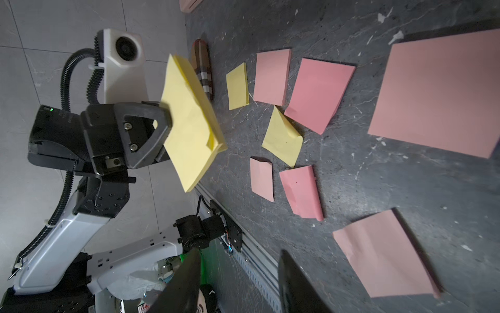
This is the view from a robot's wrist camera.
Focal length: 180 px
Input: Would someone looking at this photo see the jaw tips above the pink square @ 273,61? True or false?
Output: False.
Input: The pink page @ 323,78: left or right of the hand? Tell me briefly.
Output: Right, as far as I can tell.
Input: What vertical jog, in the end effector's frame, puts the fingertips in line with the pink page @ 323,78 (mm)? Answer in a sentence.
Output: The TCP, moving up or down in the gripper frame to center on the pink page @ 323,78, needs to go 71 millimeters up.
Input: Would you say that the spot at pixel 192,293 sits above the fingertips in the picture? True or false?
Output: False.
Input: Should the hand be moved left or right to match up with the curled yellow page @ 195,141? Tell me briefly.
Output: Easy: left.
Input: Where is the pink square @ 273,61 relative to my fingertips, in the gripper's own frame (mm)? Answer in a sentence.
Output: Shift 53 millimeters right, 90 millimeters up and 271 millimeters forward.
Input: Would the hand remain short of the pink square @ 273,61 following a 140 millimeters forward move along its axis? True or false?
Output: true
